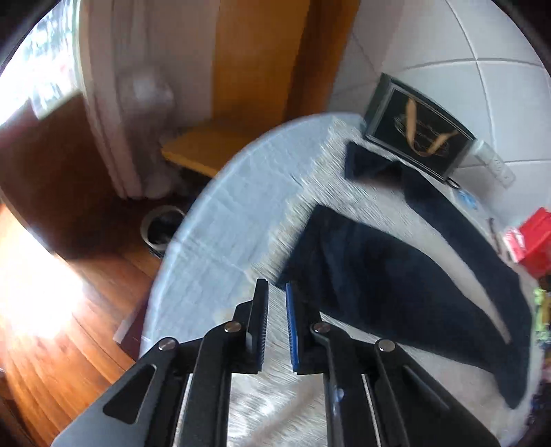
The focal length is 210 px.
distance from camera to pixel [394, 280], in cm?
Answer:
~24.8 cm.
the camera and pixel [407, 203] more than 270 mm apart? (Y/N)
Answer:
Y.
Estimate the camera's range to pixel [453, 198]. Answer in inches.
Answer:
~16.3 in.
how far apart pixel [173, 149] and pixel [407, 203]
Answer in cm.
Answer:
~71.2 cm.
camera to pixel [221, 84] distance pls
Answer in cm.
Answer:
~59.6 cm.
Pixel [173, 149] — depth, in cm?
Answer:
~63.6 cm.
